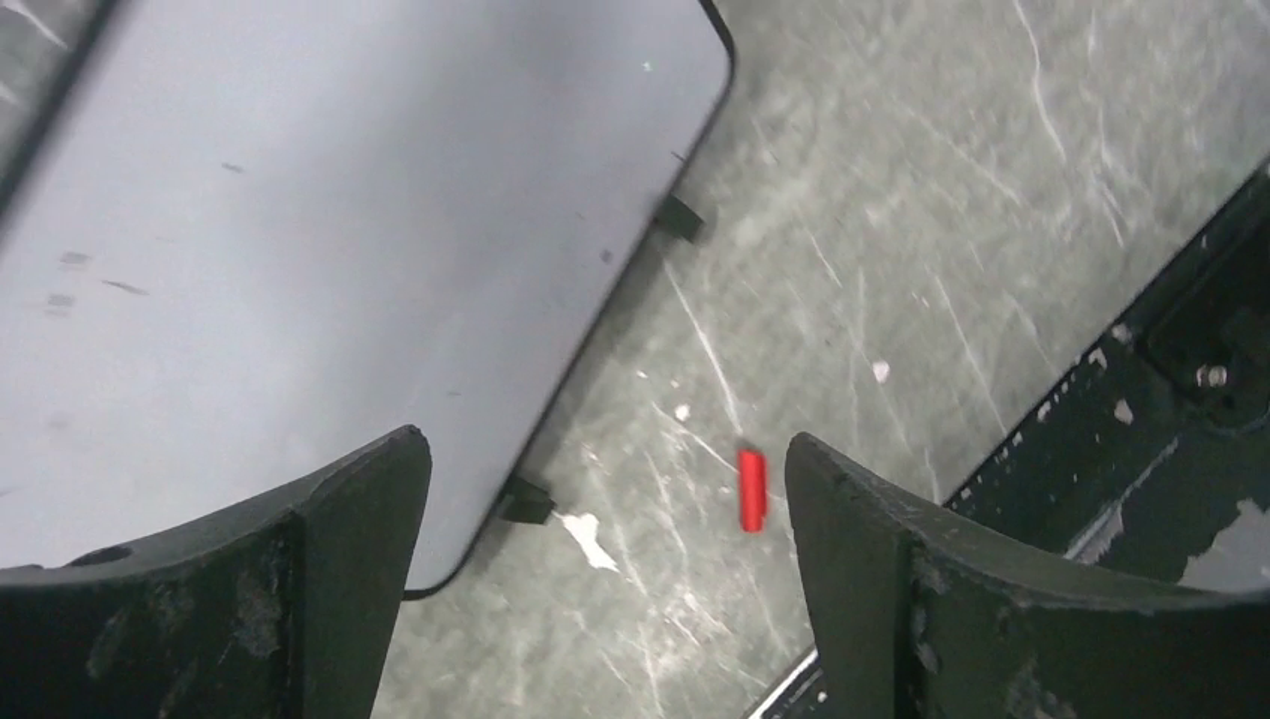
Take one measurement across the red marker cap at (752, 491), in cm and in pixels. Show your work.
Physical size ≈ 4.2 cm
Endpoints: (752, 450), (752, 532)
Apparent size = 532 - 450 = 82 px
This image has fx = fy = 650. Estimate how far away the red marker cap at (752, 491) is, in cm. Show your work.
Distance = focal length · physical size / apparent size = 650 · 4.2 / 82 = 33.3 cm
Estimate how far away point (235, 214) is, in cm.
17.7
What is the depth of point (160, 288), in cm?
17.1
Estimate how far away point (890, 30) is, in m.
0.34
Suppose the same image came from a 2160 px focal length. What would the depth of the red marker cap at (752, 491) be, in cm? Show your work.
Distance = focal length · physical size / apparent size = 2160 · 4.2 / 82 = 110.6 cm
